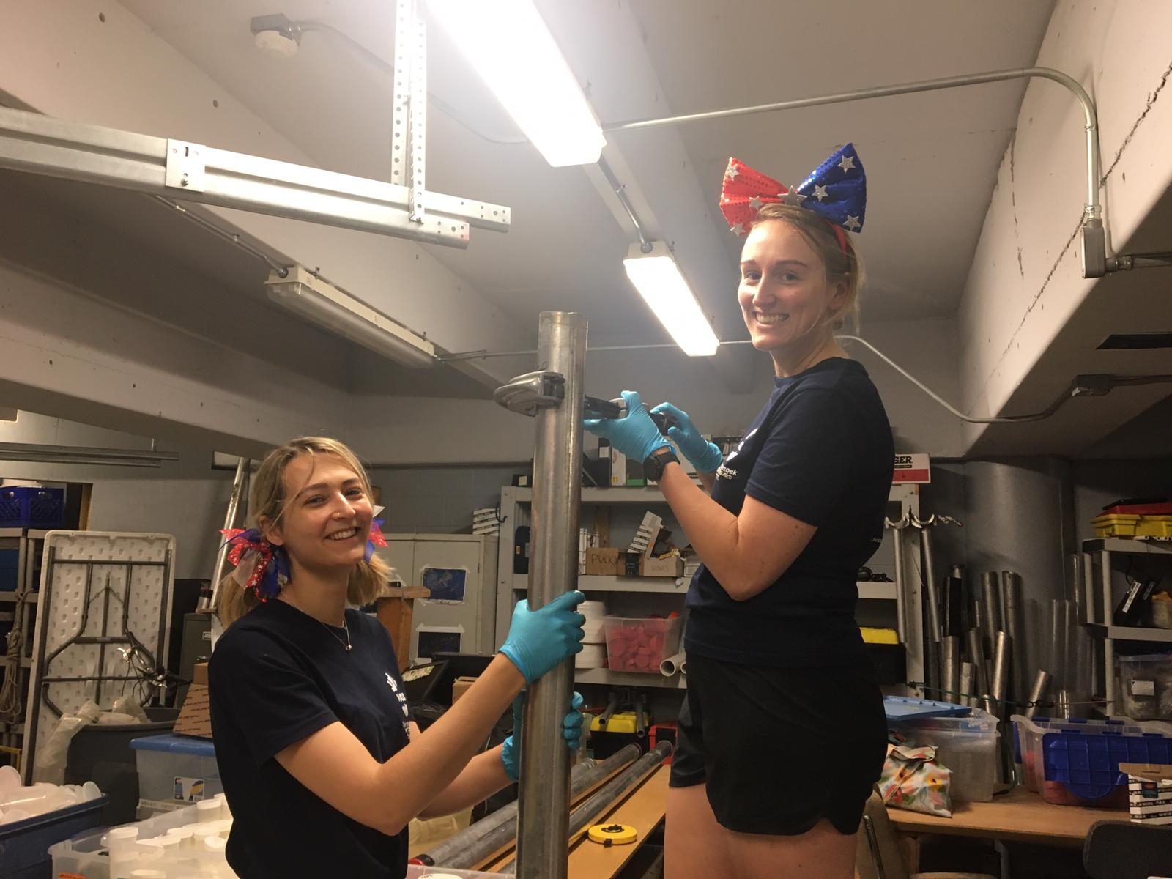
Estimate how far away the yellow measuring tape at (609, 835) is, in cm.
288.3
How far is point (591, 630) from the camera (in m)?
4.828
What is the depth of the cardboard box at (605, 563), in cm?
494.5
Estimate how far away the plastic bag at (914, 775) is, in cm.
311.7
